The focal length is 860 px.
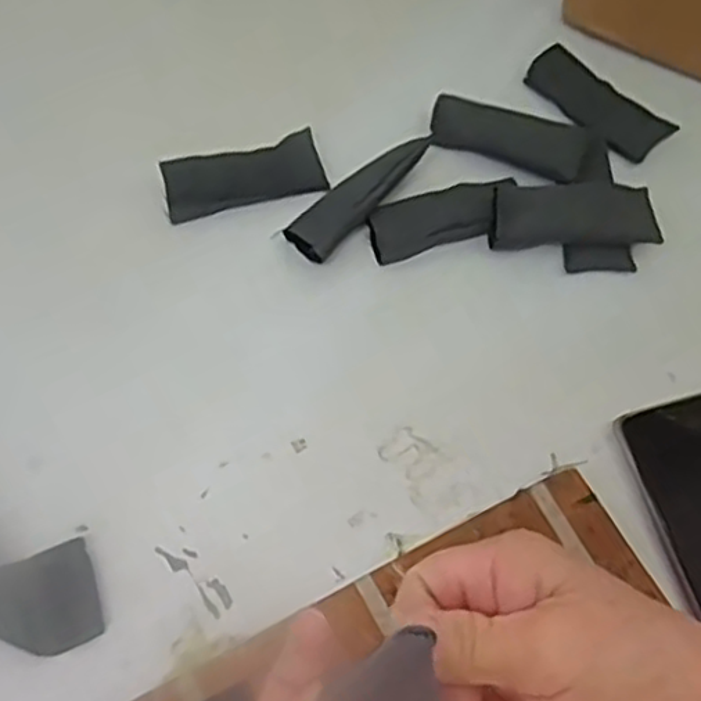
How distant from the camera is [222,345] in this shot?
0.53 meters

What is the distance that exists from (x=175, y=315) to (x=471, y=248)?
19.1cm

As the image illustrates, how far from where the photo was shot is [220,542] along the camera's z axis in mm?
470

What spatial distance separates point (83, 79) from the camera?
639 mm

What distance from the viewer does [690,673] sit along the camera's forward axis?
241 mm

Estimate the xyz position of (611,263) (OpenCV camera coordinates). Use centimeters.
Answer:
(16.7, -5.4, 55.2)

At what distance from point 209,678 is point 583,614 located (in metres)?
0.24

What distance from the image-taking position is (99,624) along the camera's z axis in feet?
1.44

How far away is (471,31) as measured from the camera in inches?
25.77

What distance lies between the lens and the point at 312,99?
2.062 feet

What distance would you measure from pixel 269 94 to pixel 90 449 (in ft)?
0.94

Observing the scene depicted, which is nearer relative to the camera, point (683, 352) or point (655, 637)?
point (655, 637)

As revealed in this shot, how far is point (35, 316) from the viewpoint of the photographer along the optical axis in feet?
1.79

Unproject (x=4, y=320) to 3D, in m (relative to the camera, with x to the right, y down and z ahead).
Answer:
(-0.210, -0.016, 0.544)

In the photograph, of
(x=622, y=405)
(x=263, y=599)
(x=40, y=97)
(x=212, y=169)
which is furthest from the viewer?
(x=40, y=97)

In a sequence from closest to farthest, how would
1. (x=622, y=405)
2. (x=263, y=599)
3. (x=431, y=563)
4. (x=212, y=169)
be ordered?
(x=431, y=563) → (x=263, y=599) → (x=622, y=405) → (x=212, y=169)

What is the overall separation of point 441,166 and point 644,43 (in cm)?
18.4

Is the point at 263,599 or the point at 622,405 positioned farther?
the point at 622,405

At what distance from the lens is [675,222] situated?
559mm

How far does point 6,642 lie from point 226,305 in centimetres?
22.9

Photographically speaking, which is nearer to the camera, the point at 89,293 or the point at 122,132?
the point at 89,293

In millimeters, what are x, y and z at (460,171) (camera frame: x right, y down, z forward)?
(73, -116, 580)

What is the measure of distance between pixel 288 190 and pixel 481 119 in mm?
139
